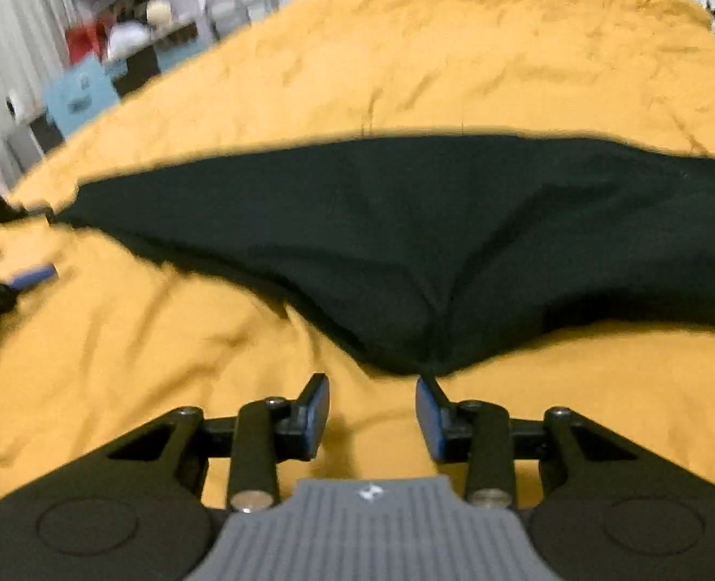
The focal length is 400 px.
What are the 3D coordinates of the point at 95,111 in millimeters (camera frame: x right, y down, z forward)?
(-1342, -902, 1600)

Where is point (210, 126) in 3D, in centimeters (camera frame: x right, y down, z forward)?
(-22.1, -24.2, 54.2)

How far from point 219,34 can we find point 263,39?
3.377 ft

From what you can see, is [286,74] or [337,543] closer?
[337,543]

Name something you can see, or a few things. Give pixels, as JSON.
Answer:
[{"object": "pants", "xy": [432, 243]}]

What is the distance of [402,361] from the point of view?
0.525ft

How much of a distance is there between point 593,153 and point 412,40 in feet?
1.848

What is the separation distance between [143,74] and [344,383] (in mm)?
2532

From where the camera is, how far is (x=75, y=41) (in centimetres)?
188.7

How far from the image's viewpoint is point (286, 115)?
1.558ft

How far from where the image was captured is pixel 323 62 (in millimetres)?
651

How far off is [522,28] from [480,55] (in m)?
0.223

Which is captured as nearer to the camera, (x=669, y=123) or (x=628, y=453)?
(x=628, y=453)

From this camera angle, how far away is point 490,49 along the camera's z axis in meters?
0.505

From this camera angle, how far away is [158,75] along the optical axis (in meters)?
1.936

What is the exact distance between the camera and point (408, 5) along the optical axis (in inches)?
39.67

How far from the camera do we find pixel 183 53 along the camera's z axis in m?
1.824

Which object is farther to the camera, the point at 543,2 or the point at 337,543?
the point at 543,2
